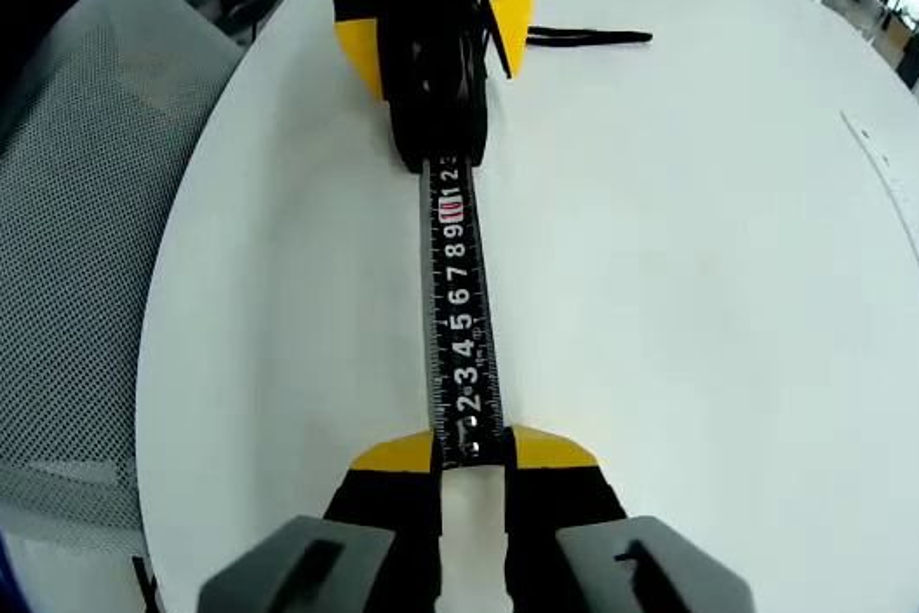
(1) 2 inches wide hole, the black numbered blade @ [458, 316] pass or not
Return JSON.
Solution: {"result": true}
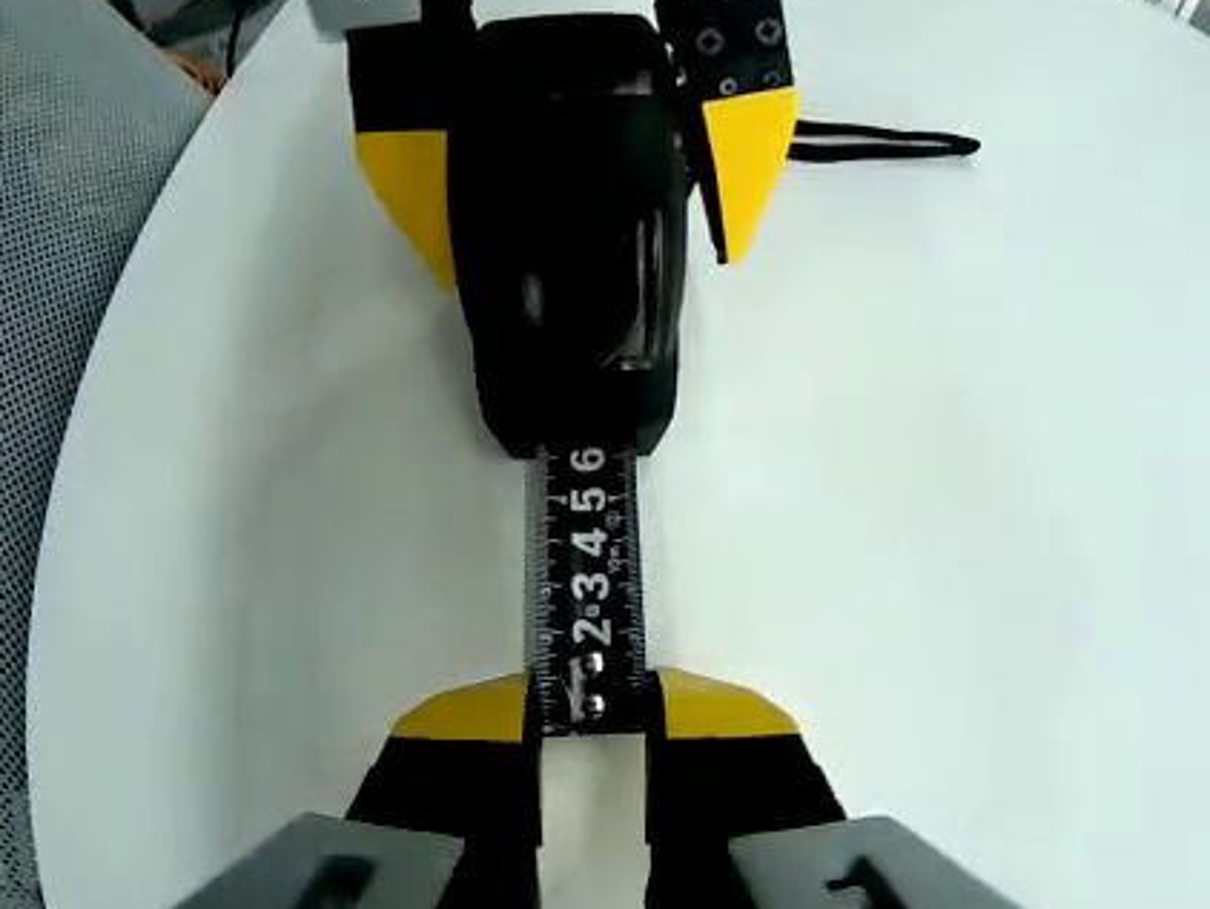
(2) 0.5 inches wide hole, the black tape measure @ [586, 632] pass or not
Return JSON.
Solution: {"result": false}
